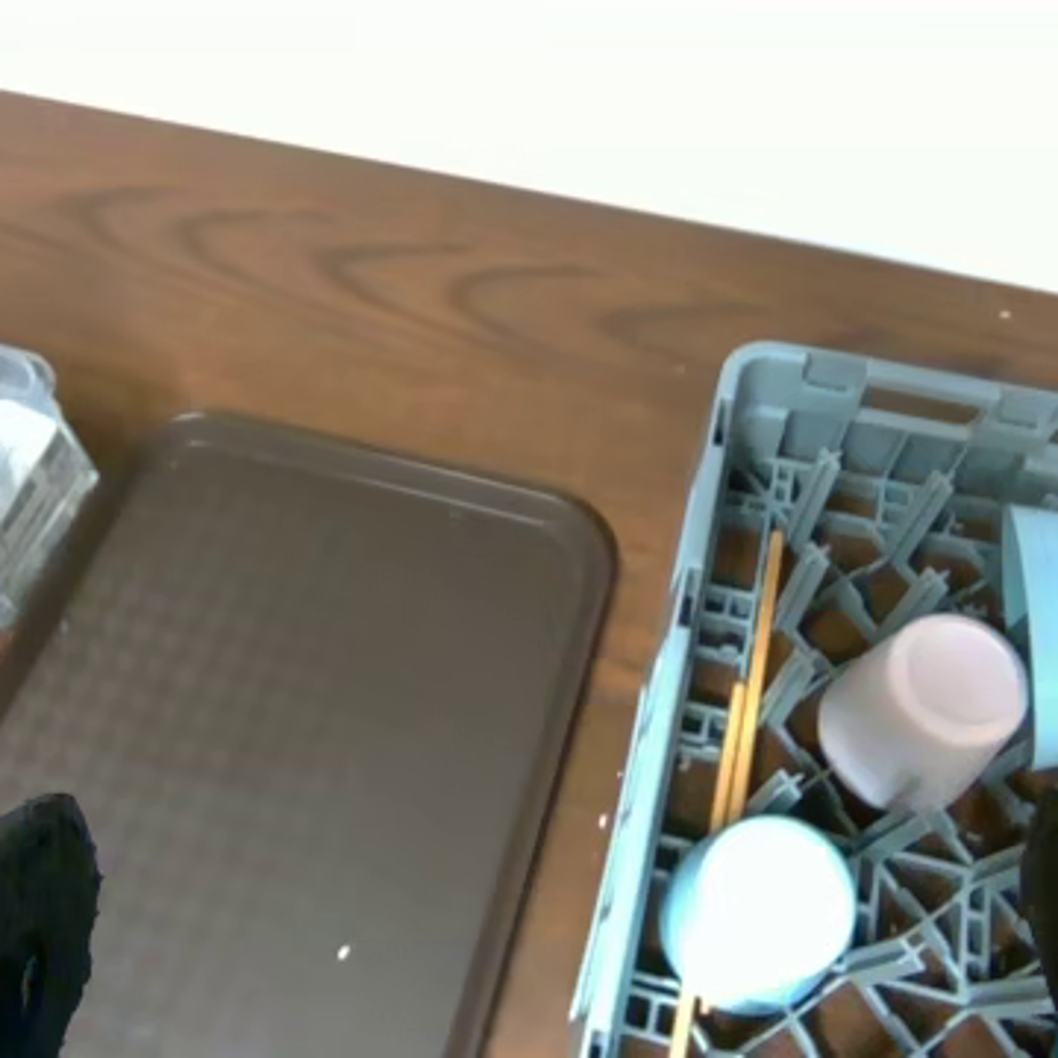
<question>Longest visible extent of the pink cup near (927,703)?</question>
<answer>It measures roughly 0.095m.</answer>
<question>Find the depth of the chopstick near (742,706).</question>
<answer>The chopstick near (742,706) sits about 0.468m away.</answer>
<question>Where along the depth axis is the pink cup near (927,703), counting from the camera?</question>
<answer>Estimated at 0.379m.</answer>
